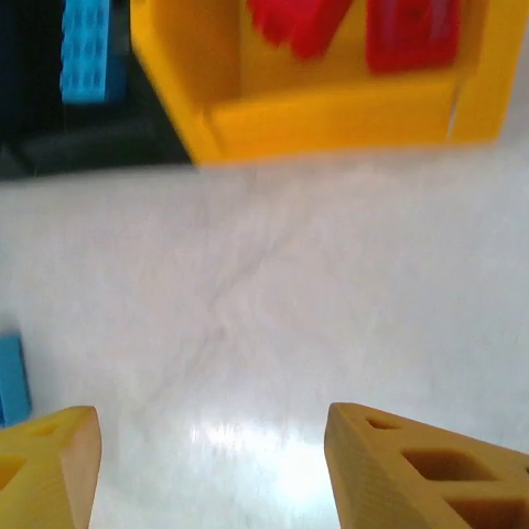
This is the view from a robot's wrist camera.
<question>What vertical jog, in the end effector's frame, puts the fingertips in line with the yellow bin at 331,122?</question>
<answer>up by 4.8 centimeters</answer>
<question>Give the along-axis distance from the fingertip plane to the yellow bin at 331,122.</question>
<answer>roughly 10.6 centimeters</answer>
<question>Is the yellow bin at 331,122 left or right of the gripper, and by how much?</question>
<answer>right by 4.7 centimeters</answer>
